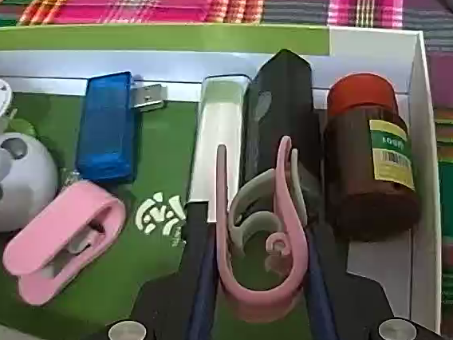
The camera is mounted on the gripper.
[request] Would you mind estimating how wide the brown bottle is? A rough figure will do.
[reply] 1 inch
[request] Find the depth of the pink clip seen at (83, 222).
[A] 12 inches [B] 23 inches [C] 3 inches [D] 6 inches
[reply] [D] 6 inches
